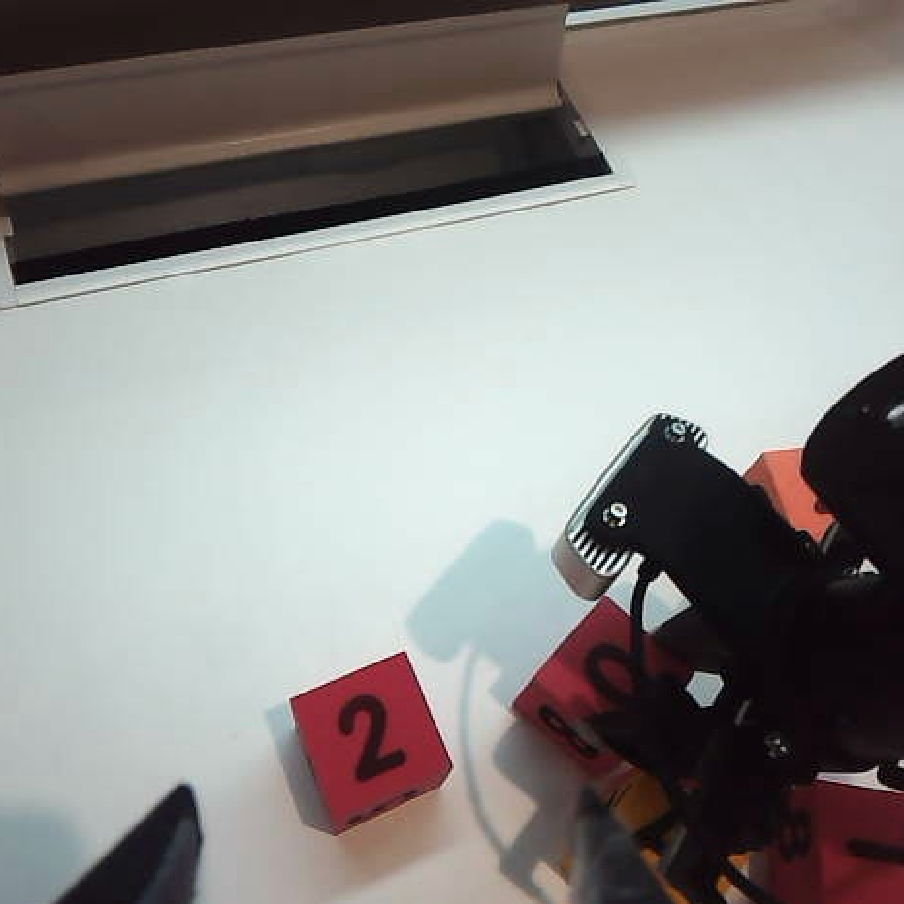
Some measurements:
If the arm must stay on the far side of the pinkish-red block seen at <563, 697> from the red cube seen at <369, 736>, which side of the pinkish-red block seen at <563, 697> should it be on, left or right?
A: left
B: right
B
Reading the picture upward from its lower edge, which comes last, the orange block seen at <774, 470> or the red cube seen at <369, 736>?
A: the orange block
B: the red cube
A
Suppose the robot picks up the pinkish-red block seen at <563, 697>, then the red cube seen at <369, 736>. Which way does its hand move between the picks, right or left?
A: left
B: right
A
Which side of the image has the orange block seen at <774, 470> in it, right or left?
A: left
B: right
B
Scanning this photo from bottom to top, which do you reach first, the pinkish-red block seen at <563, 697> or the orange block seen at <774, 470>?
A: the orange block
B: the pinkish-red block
B
